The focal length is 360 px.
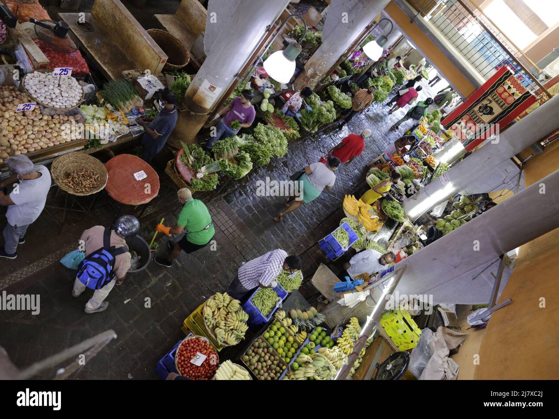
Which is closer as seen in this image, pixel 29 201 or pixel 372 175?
pixel 29 201

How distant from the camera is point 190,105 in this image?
783 centimetres

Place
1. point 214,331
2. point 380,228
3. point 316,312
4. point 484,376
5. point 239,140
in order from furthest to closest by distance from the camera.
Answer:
point 380,228 > point 239,140 > point 316,312 > point 214,331 > point 484,376

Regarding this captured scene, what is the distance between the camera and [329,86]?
42.8 feet

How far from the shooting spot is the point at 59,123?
20.0 ft

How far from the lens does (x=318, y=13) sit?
48.0ft

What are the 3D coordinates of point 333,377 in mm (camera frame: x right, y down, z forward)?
(911, 2811, 5980)

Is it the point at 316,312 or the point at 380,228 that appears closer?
the point at 316,312

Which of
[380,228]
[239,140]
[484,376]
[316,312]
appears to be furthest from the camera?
[380,228]

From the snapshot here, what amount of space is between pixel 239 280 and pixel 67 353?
2753 millimetres

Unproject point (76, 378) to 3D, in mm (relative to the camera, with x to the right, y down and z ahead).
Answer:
(-2852, 2369, 5017)

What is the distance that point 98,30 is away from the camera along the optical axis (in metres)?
8.75

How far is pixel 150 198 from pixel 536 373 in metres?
6.09

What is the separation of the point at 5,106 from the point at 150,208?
2.91 m

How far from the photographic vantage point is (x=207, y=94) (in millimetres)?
7650

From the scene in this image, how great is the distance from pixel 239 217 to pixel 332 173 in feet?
8.10

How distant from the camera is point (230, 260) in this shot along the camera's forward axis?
7680mm

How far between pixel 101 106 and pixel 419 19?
10.6 m

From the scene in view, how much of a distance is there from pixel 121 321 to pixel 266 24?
6046 millimetres

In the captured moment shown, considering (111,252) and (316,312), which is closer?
(111,252)

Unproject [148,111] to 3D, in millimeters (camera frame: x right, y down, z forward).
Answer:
(-2816, -2114, 7670)

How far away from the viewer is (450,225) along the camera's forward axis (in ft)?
33.3

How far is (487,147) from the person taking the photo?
34.0 ft
